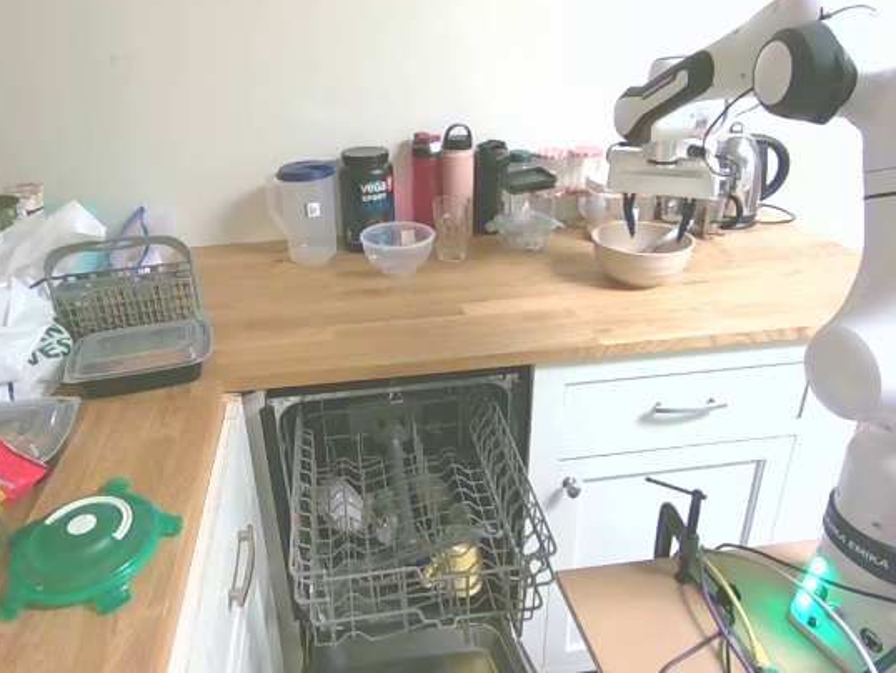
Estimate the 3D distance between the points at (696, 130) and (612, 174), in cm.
21.0
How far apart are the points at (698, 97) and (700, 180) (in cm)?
30.3
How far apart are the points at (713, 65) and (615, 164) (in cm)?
37.2
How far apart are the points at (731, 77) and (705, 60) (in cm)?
4.3
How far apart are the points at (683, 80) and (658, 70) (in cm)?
22.0
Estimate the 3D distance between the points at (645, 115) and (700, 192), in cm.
26.1
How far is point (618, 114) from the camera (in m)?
1.10
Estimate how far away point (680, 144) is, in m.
1.18
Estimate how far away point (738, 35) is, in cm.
87.4
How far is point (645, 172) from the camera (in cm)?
124.7
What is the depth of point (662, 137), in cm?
108.9
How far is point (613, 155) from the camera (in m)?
1.27
